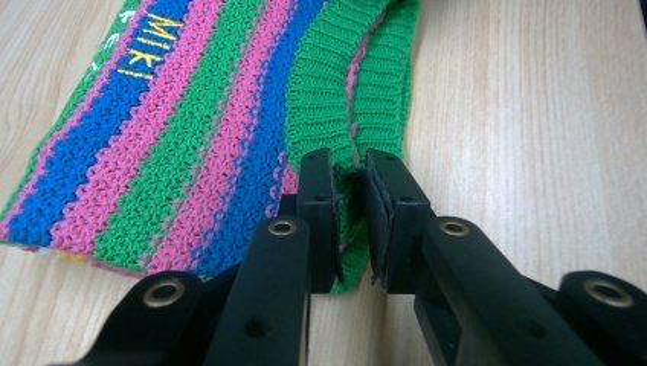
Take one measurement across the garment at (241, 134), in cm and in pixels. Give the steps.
Real size ~ 11.5 cm
Edge pixels: (58, 121), (400, 147)
Apparent size = sqrt((400 - 58)**2 + (147 - 121)**2) = 343 px
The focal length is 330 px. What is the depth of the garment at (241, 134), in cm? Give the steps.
Distance from the camera = focal length * real size / apparent size = 330 * 11.5 / 343 = 11.1 cm
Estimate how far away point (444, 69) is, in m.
0.14
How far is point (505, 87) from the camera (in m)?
0.13
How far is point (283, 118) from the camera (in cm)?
11.2
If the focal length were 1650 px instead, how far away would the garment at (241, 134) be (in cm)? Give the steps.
Distance from the camera = focal length * real size / apparent size = 1650 * 11.5 / 343 = 55.3 cm
